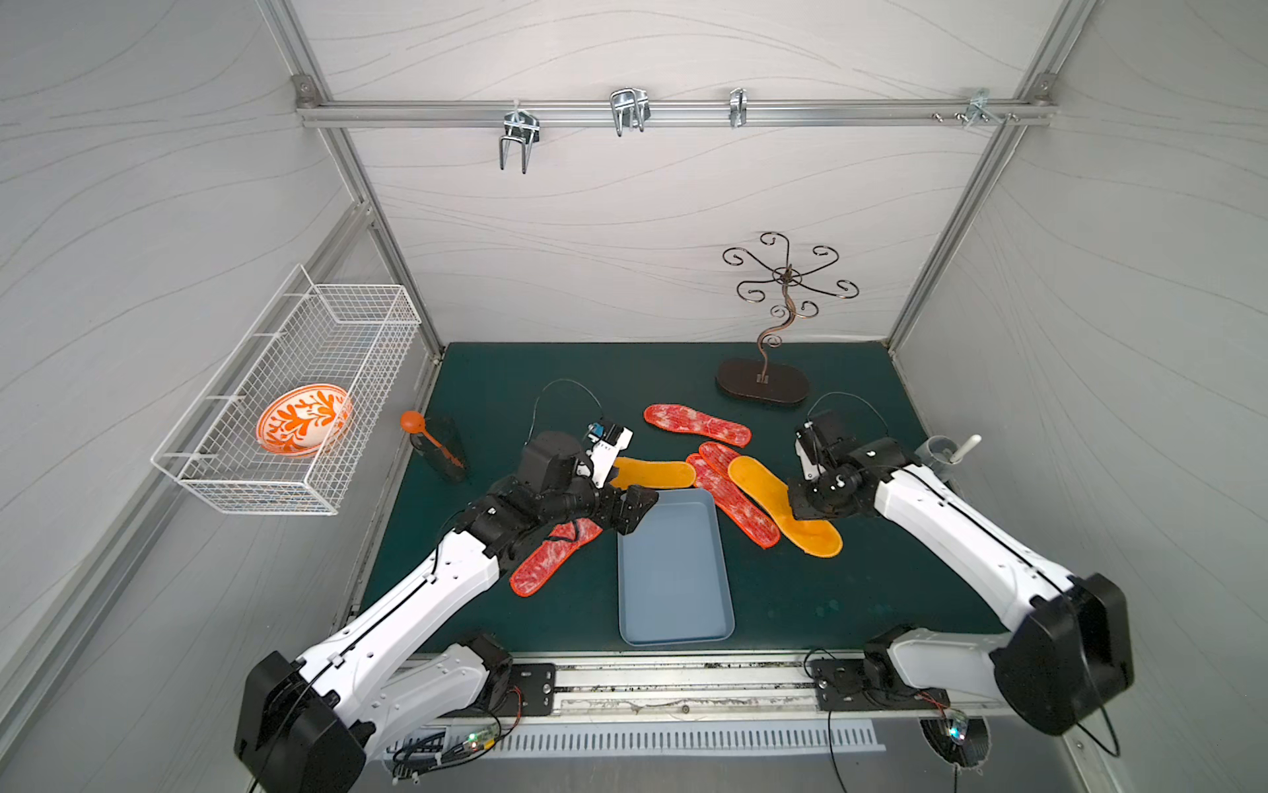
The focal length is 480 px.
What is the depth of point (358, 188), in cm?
91.8
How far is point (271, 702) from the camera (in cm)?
39.2
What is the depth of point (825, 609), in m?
0.835
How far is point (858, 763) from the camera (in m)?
0.698
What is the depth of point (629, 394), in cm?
116.1
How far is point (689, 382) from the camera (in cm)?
117.6
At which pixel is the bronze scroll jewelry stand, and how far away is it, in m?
(751, 378), 1.154 m
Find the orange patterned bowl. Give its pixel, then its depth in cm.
(302, 420), 67.5 cm
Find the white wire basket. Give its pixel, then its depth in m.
(285, 428), 0.658 m
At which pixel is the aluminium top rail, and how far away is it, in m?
(310, 114), 0.790 m
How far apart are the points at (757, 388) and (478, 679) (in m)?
0.806
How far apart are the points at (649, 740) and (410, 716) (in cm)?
36.3
